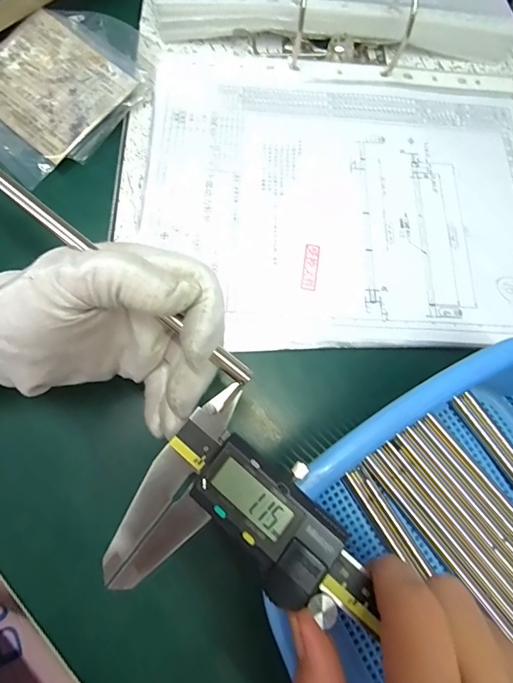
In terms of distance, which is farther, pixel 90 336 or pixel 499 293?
pixel 499 293

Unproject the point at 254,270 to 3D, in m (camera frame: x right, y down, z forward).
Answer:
(-0.002, -0.051, 0.273)

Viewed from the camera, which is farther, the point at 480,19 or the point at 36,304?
the point at 480,19

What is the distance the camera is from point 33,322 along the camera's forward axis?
163 millimetres

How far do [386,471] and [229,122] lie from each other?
0.270 metres

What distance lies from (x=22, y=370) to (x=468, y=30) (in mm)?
403

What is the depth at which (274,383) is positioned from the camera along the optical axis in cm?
27.7

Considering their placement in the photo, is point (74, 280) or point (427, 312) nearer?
point (74, 280)

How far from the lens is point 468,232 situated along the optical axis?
0.952 ft

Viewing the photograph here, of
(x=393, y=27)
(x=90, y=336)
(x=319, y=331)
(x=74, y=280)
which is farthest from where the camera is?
(x=393, y=27)

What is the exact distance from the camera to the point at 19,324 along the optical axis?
0.162 metres

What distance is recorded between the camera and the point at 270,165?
289 millimetres

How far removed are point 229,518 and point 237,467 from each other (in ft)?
0.057

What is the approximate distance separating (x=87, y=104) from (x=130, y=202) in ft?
0.279

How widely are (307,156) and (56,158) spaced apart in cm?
18.9

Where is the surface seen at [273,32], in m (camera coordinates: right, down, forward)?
(0.014, -0.260, 0.300)

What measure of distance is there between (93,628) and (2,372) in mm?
158

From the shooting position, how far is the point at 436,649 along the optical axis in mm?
146

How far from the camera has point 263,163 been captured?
11.39 inches

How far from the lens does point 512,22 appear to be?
29.8 centimetres

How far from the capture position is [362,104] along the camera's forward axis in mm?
302

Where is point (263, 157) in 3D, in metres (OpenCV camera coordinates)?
(0.005, -0.142, 0.290)

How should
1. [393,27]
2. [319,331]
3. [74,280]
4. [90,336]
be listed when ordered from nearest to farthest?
1. [74,280]
2. [90,336]
3. [319,331]
4. [393,27]
